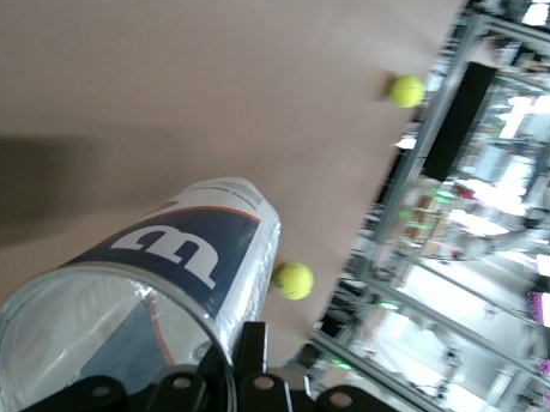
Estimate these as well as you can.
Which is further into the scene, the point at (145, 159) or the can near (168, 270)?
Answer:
The point at (145, 159)
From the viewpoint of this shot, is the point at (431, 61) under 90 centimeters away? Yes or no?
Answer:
No
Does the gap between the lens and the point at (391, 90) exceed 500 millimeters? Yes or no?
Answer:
Yes
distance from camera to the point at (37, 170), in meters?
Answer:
0.302 meters
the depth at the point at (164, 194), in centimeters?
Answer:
44.2 centimeters
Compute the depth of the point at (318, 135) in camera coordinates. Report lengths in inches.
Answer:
28.9 inches
